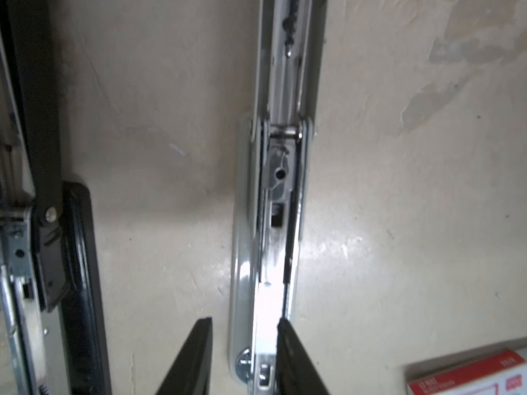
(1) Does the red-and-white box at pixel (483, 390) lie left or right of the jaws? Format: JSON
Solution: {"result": "right"}
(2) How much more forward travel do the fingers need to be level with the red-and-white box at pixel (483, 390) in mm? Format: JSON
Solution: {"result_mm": 22}
